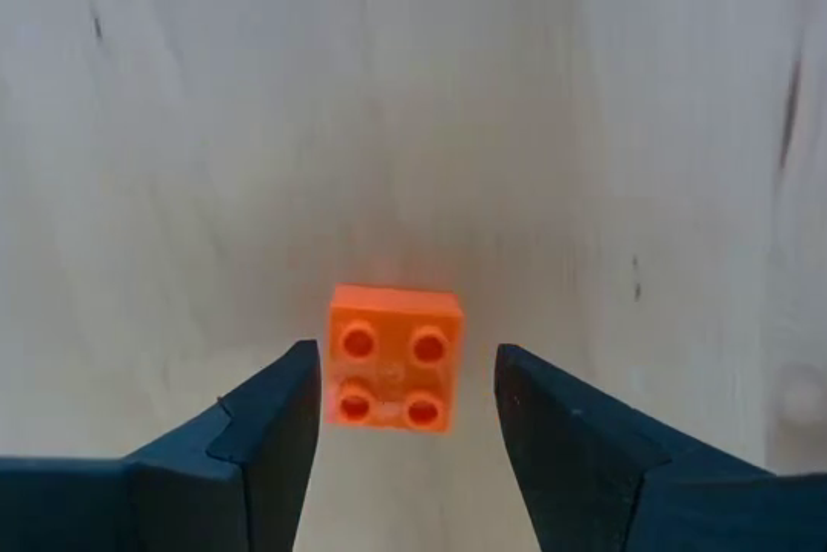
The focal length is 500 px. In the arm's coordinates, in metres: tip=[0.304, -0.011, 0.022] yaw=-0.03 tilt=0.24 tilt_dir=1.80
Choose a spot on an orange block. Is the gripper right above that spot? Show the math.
Orange block: at (394, 356)
Spot straight below the gripper: (409, 363)
Offset right in the image ≈ -0.004 m
Offset up in the image ≈ 0.001 m
Image right, in the arm's axes = (cos(yaw), sin(yaw)) = (cos(-0.03), sin(-0.03)) = (1.000, -0.030)
Image up, in the arm's axes = (-sin(yaw), cos(yaw)) = (0.030, 1.000)
Move = offset right × image right + offset up × image up = -0.004 × (1.000, -0.030) + 0.001 × (0.030, 1.000) = (-0.004, 0.001) m
Goal = tip + move = (0.304, -0.011) + (-0.004, 0.001) = (0.300, -0.010) m
Distance to move = √((-0.004)² + 0.001²) = 0.004 m
Lined up (within 0.02 m)? 0.004 < 0.02, so yes
